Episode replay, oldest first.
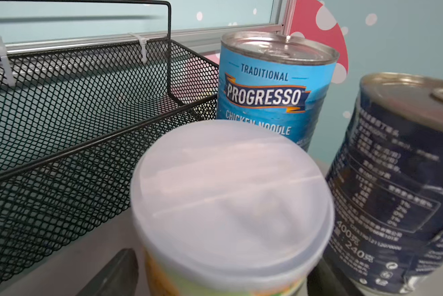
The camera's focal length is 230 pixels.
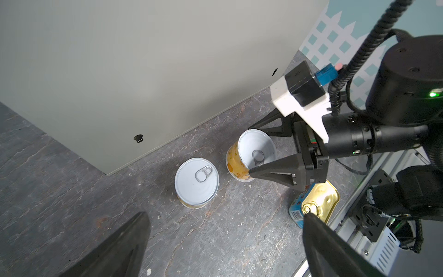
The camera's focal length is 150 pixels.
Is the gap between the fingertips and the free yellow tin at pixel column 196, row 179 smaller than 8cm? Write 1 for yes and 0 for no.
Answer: 0
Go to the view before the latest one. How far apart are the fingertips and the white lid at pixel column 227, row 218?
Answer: Roughly 4.4cm
